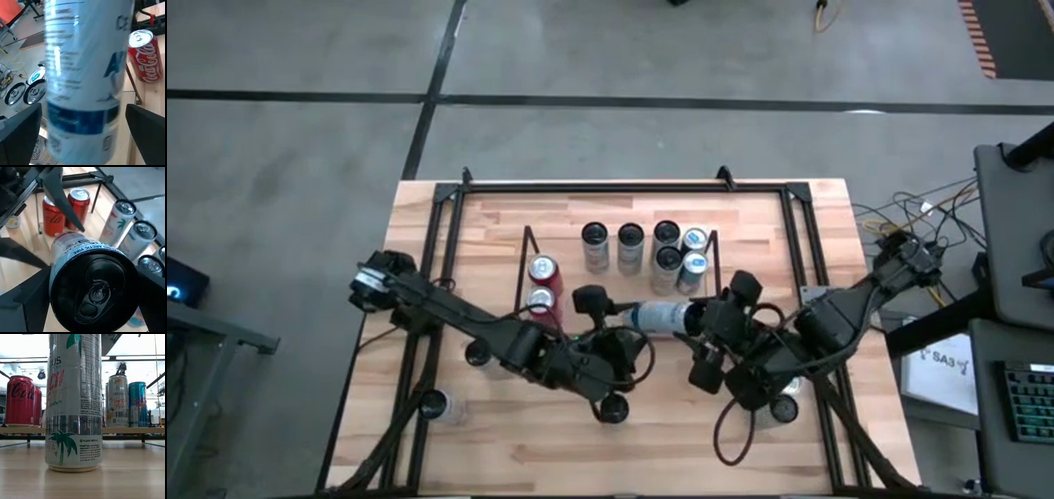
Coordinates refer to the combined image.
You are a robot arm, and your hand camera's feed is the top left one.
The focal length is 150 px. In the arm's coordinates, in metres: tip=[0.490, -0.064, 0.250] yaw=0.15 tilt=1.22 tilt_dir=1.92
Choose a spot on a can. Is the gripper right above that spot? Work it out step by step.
Can: at (82, 68)
Where the gripper would land: (84, 109)
Offset right in the image ~ 0.015 m
Offset up in the image ~ 0.003 m
Image right, in the arm's axes = (cos(yaw), sin(yaw)) = (cos(0.15), sin(0.15)) = (0.989, 0.149)
Image up, in the arm's axes = (-sin(yaw), cos(yaw)) = (-0.149, 0.989)
Move = offset right * image right + offset up * image up = 0.015 * (0.989, 0.149) + 0.003 * (-0.149, 0.989) = (0.014, 0.005) m
Goal = tip + move = (0.490, -0.064) + (0.014, 0.005) = (0.504, -0.059) m
Length of the move = sqrt(0.014**2 + 0.005**2) = 0.015 m
Lined up (within 0.02 m)? 0.015 < 0.02, so yes
